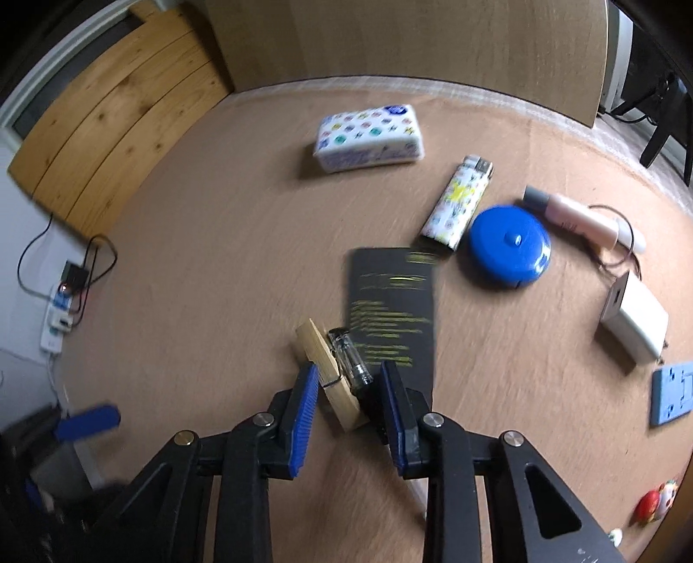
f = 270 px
depth to the spot at pixel (324, 482) (inches) = 5
the spot at pixel (571, 219) observed depth (inches) = 5
farther from camera (the spot at pixel (542, 158) vs the spot at pixel (162, 294)) = spot at pixel (162, 294)
extra depth of the spot at pixel (248, 195) over the spot at pixel (524, 464) (inches) = 6
point-to-point distance the spot at pixel (524, 266)–the spot at pixel (324, 482) (inches) = 6
